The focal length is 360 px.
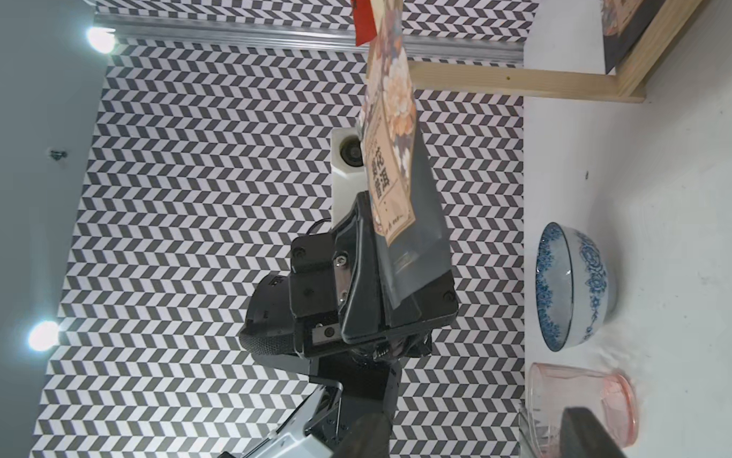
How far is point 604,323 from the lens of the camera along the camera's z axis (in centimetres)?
29.7

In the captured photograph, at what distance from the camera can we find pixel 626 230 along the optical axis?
0.843 ft

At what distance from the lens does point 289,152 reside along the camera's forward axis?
2.743ft

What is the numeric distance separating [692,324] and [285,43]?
0.898 metres

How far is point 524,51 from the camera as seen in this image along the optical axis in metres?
0.713

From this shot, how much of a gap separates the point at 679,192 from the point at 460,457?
2.120 ft

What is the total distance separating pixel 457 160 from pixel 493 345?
1.207ft

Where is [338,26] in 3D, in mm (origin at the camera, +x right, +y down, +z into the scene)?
(-51, -427, 831)

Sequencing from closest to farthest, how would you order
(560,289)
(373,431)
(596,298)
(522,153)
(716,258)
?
(373,431) < (716,258) < (596,298) < (560,289) < (522,153)

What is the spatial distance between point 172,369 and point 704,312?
0.878 meters

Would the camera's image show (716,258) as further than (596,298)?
No

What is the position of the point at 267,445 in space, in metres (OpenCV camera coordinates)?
(-0.085, 0.187, 0.370)

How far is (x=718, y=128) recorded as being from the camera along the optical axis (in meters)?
0.161

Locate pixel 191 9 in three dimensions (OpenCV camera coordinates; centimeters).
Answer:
(-36.2, -44.8, 87.8)

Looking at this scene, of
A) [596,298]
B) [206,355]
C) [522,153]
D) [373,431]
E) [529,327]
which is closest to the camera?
[373,431]

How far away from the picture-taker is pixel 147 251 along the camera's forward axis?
2.834ft

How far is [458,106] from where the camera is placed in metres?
0.772

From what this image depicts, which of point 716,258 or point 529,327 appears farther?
point 529,327

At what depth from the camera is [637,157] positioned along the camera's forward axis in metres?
0.241

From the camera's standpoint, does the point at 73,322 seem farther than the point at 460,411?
Yes

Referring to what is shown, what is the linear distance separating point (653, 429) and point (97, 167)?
105.6 cm

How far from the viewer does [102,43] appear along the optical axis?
945mm

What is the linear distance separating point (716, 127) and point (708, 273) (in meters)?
0.079
